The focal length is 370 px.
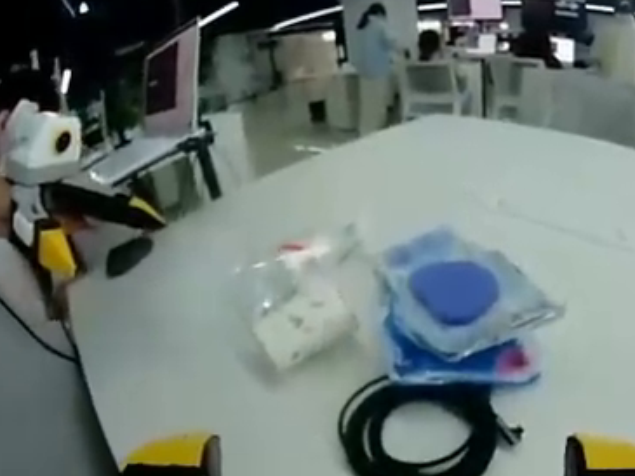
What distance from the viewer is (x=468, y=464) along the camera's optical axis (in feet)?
0.613

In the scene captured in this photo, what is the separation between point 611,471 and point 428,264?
0.336m

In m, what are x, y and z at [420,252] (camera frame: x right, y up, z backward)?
(0.118, -0.016, -0.415)

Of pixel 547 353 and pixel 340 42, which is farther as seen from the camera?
pixel 340 42

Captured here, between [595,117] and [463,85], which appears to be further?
[463,85]

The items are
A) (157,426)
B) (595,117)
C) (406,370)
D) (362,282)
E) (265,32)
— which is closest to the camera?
(406,370)

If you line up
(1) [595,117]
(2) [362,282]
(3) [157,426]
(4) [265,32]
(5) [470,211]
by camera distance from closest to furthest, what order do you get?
(3) [157,426]
(2) [362,282]
(5) [470,211]
(1) [595,117]
(4) [265,32]

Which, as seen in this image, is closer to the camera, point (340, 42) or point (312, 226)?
point (312, 226)

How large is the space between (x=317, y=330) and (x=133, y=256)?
0.443 m

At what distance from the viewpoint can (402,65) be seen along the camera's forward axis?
9.322 feet

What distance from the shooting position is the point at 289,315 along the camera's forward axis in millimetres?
305

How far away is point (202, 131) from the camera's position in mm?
719

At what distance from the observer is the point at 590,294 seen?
0.310 metres

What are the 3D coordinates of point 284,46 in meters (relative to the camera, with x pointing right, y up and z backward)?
(-0.625, 3.023, -5.250)

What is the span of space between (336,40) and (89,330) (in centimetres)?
574.9

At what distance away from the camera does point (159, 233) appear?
688 mm

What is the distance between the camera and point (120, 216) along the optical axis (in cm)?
35.4

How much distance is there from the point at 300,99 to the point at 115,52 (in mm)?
3042

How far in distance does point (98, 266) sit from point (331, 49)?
5.516 m

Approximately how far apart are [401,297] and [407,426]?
142 mm

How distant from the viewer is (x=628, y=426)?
0.573ft

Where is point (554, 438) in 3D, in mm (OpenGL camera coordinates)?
(165, -144, -194)

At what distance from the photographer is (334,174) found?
30.26 inches
